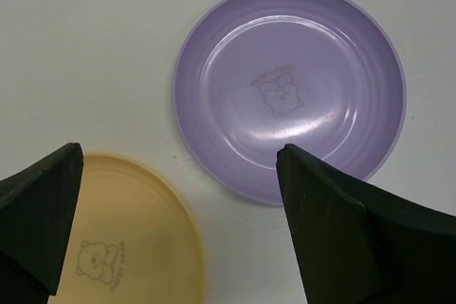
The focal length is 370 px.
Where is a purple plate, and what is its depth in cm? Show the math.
Pixel: (292, 88)
Edges: (177, 123), (398, 56)
Size in the image = √((398 − 177)² + (123 − 56)²) = 231 px
Actual size ≈ 19.8 cm
Distance = focal length × actual size ÷ size in the image = 370 × 19.8 ÷ 231 = 31.7 cm
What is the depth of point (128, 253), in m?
0.332
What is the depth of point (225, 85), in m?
0.350
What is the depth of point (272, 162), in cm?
33.2
